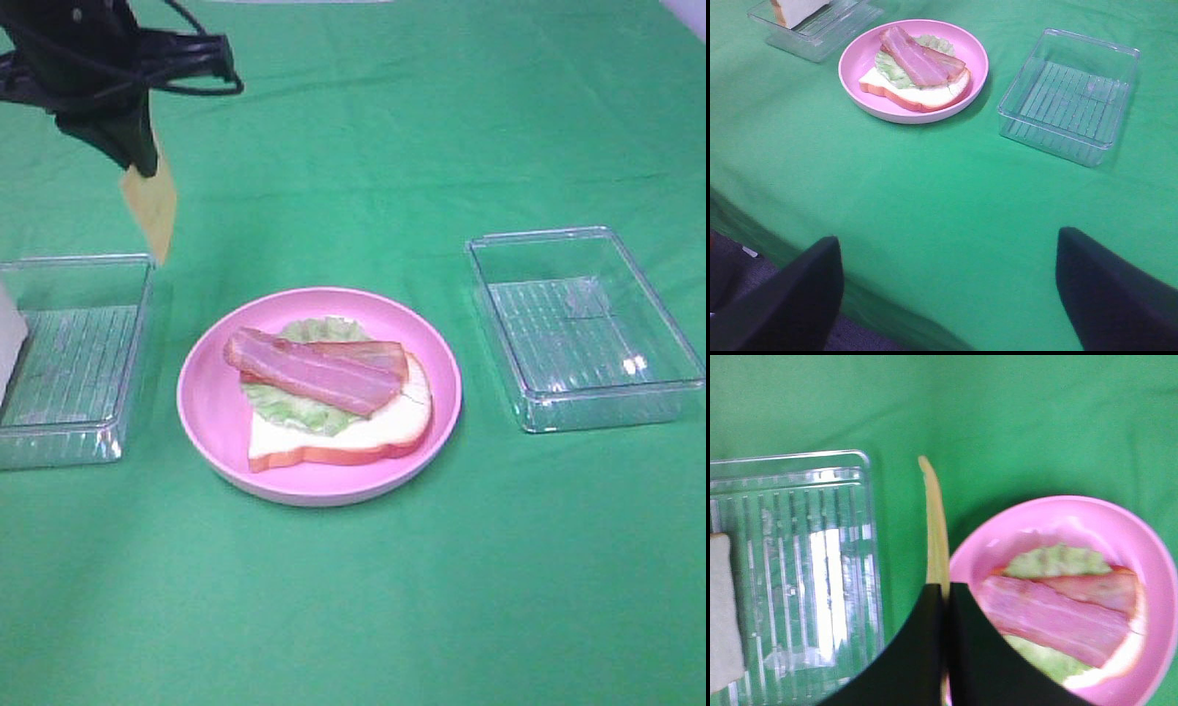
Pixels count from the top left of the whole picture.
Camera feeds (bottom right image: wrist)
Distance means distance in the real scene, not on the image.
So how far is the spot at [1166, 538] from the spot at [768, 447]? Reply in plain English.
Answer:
Measured point to point, the spot at [1166, 538] and the spot at [768, 447] are 13.4 in apart.
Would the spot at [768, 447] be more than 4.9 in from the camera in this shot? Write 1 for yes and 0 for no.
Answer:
1
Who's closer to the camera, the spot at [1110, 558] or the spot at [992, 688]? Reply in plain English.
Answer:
Of the spot at [1110, 558] and the spot at [992, 688], the shallower in depth is the spot at [992, 688].
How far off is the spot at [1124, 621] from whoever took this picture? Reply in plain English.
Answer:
In camera coordinates, the spot at [1124, 621] has a depth of 11.4 in.
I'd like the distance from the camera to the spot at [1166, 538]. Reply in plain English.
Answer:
Measured from the camera, the spot at [1166, 538] is 12.7 in away.
